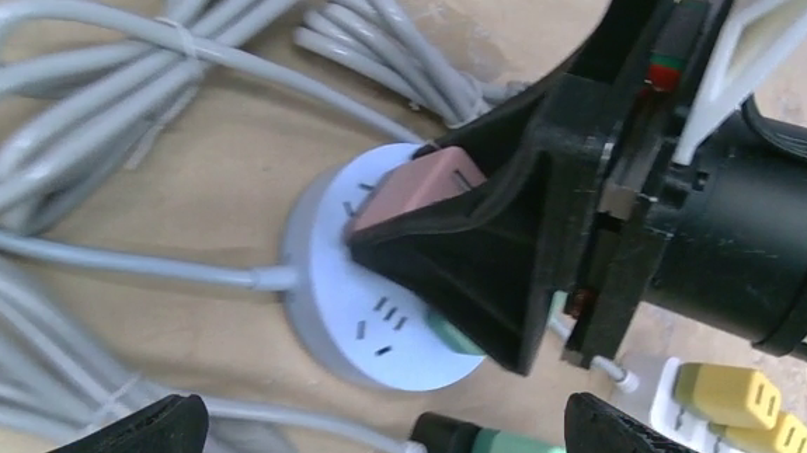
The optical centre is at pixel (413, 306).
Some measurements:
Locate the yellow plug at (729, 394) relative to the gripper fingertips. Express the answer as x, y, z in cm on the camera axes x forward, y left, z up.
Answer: (19.5, -18.8, -2.6)
